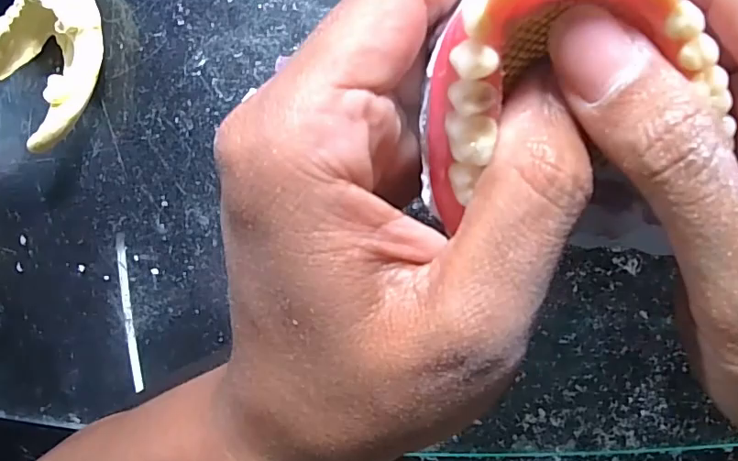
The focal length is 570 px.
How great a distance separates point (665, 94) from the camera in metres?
0.083

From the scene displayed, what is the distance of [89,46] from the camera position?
7.30 inches

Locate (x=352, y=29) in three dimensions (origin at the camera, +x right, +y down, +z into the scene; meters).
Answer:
(-0.004, -0.036, 0.095)

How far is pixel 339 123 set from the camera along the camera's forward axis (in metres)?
0.093

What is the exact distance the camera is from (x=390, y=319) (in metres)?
0.099

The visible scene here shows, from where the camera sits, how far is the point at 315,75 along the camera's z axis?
93 mm

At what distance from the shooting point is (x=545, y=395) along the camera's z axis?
0.179 metres

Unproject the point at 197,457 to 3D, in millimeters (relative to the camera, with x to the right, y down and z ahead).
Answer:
(-45, 55, 130)

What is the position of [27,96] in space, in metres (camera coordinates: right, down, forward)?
(-0.147, -0.062, 0.205)

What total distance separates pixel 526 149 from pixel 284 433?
0.241 ft

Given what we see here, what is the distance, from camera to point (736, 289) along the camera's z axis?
0.264 feet

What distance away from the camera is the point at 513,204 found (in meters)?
0.091

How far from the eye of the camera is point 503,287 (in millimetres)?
91
